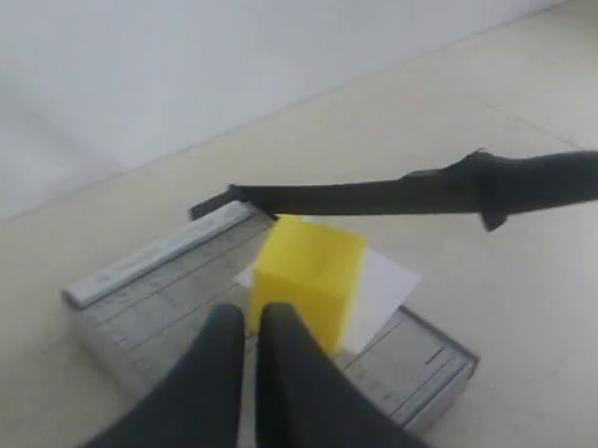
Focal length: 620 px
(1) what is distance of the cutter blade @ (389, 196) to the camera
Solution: From where the picture was taken, the cutter blade @ (389, 196) is about 40.9 cm away.
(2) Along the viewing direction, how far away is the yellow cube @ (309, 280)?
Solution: In camera coordinates, the yellow cube @ (309, 280) has a depth of 38.1 cm.
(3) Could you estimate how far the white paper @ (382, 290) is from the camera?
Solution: The picture puts the white paper @ (382, 290) at a depth of 46.4 cm.
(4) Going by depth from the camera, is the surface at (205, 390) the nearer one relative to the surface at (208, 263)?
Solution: Yes
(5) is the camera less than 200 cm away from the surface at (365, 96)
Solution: Yes
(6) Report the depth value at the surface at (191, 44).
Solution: From the viewpoint of this photo, the surface at (191, 44) is 57.5 cm away.
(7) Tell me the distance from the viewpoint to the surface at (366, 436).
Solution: The z-distance from the camera to the surface at (366, 436) is 7.2 cm.
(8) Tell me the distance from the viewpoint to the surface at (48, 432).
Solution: Along the camera's viewing axis, the surface at (48, 432) is 39.6 cm out.
